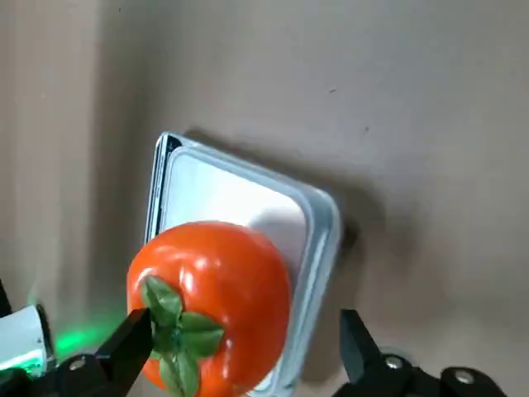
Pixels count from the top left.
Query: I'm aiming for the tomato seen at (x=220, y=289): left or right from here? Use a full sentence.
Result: To bring the tool in line with the tomato seen at (x=220, y=289), nudge it left.
